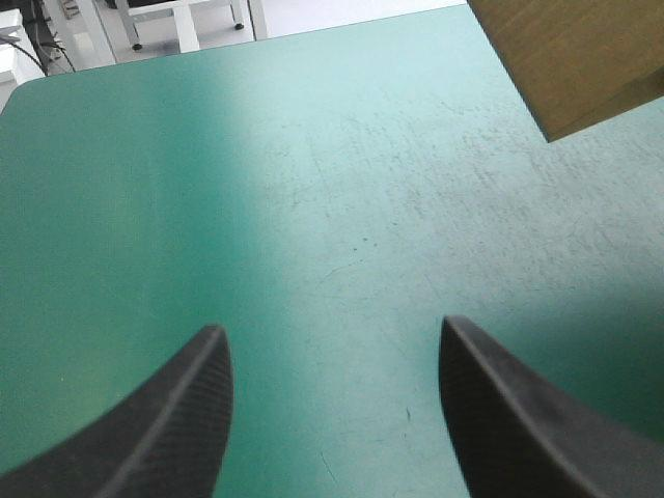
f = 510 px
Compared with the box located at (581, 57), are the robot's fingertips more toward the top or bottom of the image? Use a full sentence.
The robot's fingertips are closer to the bottom edge than the box located at (581, 57).
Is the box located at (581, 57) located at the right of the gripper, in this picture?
yes
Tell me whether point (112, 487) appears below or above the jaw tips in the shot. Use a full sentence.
In the shot, point (112, 487) is below the jaw tips.
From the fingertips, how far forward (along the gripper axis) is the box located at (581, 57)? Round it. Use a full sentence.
Measured along the approach axis, the fingertips are short of the box located at (581, 57) by 15 centimetres.
